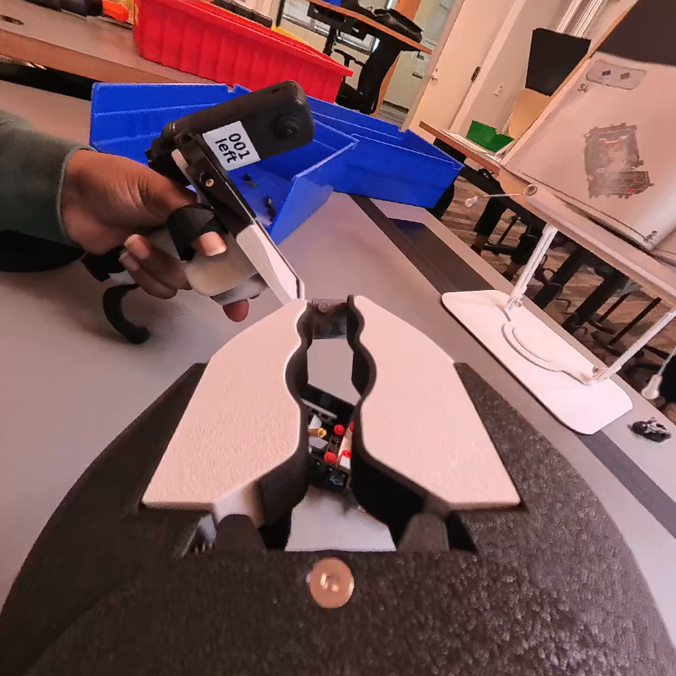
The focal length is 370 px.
The distance from the camera to the white stand at [546, 357] is 45.1 cm.
The distance from the camera to the instruction booklet at [650, 154] is 31.8 cm.
The z-distance from the camera to the spot at [366, 349] is 10.0 cm.
The distance between the lens and the spot at [396, 423] is 7.9 cm.
From the look of it, the spot at [428, 323] is 43.0 cm from the camera.
Between the spot at [73, 98] and the spot at [554, 155], the one that lies farther from the camera is the spot at [73, 98].
Looking at the spot at [267, 164] and the spot at [162, 260], the one further back is the spot at [267, 164].
